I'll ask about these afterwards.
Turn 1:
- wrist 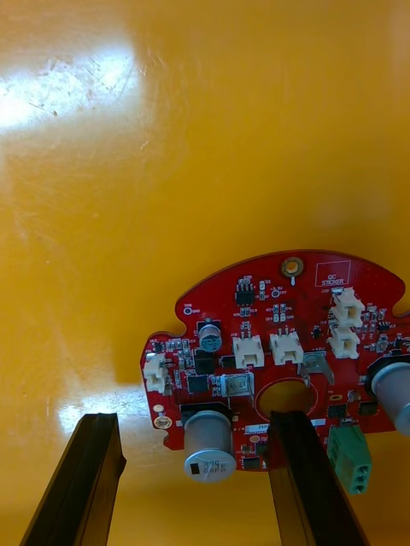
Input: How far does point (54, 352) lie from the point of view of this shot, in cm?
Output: 11.4
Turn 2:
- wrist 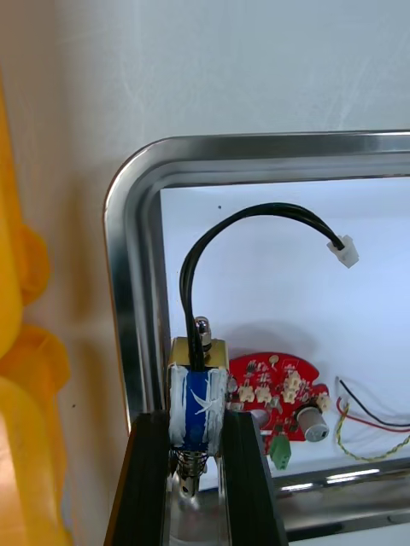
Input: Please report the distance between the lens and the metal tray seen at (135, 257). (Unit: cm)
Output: 17.2
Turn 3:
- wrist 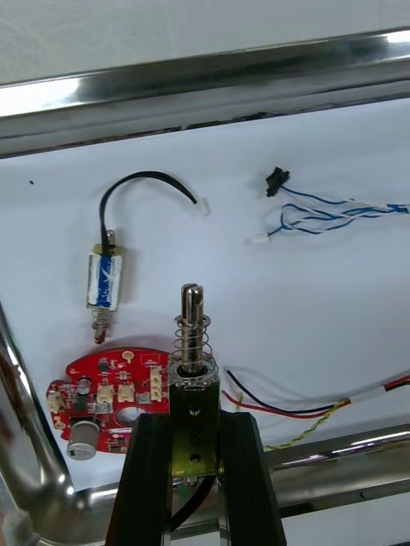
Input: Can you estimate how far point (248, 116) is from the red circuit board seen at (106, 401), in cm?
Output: 16.1
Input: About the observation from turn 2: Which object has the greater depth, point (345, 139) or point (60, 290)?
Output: point (60, 290)
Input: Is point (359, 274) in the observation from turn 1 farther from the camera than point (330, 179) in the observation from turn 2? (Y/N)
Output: N.
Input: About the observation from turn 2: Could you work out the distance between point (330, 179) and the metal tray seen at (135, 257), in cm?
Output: 12.2
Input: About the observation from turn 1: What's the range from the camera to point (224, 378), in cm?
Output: 10.6
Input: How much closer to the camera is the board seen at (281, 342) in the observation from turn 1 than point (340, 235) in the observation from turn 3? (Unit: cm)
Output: 8.2
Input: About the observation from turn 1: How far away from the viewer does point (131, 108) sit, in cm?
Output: 9.3
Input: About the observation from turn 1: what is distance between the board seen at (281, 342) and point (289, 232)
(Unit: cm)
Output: 3.3
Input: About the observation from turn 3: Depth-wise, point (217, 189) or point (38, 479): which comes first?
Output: point (217, 189)
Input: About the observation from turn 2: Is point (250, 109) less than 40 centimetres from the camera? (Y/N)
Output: Y.
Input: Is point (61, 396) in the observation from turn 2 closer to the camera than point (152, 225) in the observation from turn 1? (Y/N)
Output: N.
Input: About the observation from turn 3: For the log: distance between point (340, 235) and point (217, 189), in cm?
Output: 7.2
